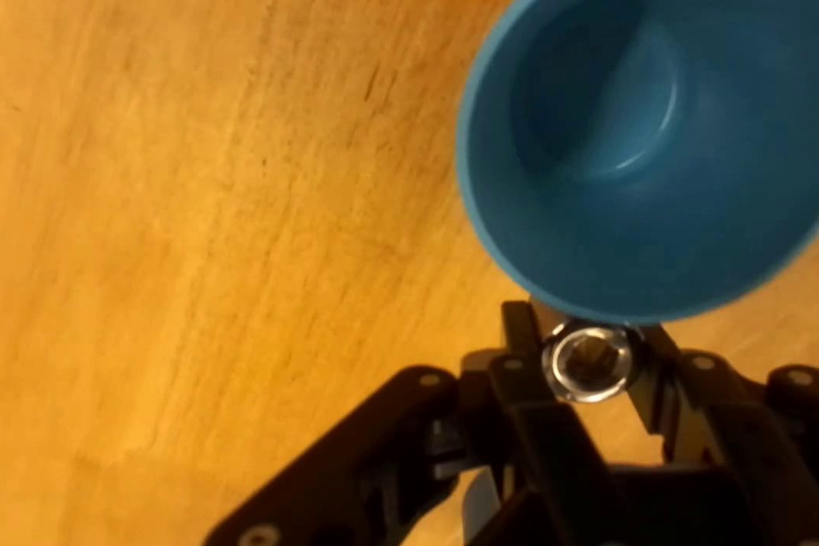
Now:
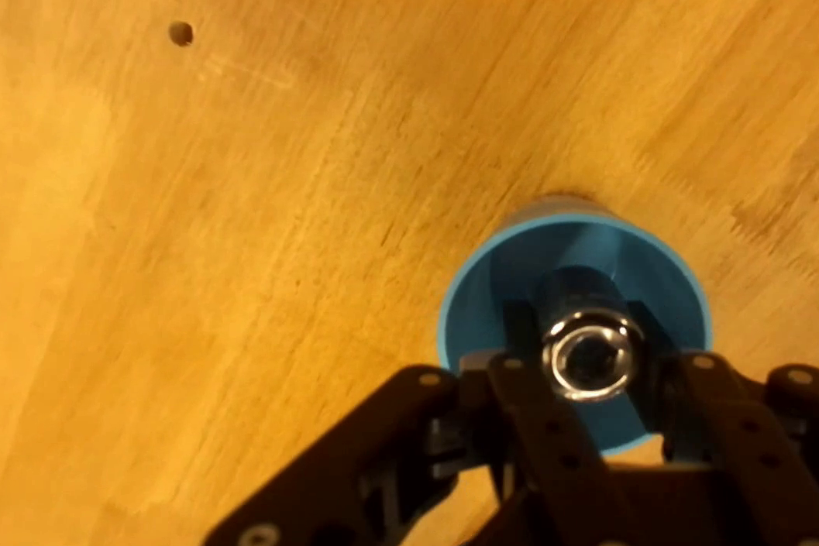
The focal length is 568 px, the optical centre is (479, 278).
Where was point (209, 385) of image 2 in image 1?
[173, 304]
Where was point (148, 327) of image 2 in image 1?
[86, 238]
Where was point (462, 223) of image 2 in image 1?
[467, 58]
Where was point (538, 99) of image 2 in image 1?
out of view
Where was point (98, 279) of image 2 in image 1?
[11, 180]
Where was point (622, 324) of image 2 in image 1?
moved
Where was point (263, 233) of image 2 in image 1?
[211, 97]
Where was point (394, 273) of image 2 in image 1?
[385, 136]
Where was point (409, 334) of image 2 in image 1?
[411, 216]
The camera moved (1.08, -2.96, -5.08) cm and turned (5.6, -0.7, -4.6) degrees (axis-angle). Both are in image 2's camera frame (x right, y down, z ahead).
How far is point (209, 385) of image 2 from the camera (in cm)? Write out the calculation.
Match in image 1: (173, 304)
Lens distortion: small
Corrected for the turn = (173, 304) rotated by (-5.6, 0.7, 4.6) degrees = (176, 335)
Disparity in y = 335 - 385 = -50 px
Pixels from centre = 335 - 278 = 57 px
Depth = (focal length · move down - pixels from centre · move ahead) / disparity = (568 · (-2.96) - 57 · (-5.08)) / (-50) = (-1681.28 - (-289.56)) / (-50) = -1391.72 / (-50) = 27.8 cm
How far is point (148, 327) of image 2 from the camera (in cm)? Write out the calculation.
Match in image 1: (86, 238)
Lens distortion: small
Corrected for the turn = (86, 238) rotated by (-5.6, 0.7, 4.6) degrees = (100, 263)
Disparity in y = 263 - 327 = -64 px
Pixels from centre = 263 - 278 = -15 px
Depth = (focal length · move down - pixels from centre · move ahead) / disparity = (568 · (-2.96) - (-15) · (-5.08)) / (-64) = (-1681.28 - 76.2) / (-64) = -1757.48 / (-64) = 27.5 cm
